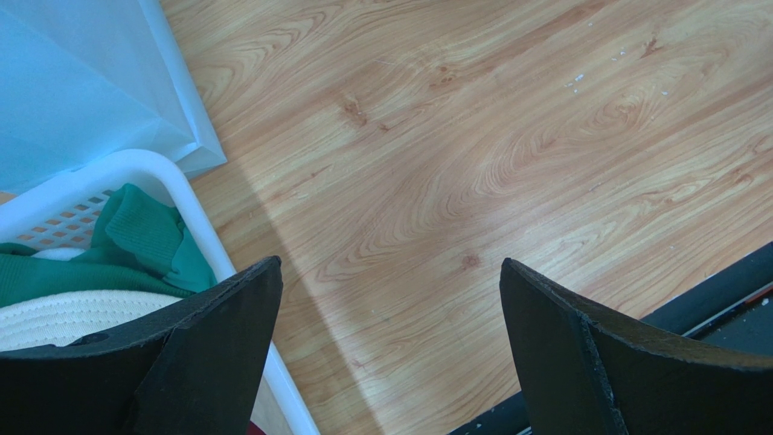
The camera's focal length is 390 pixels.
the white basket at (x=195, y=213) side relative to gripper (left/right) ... left
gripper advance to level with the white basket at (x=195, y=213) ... 7.6 centimetres
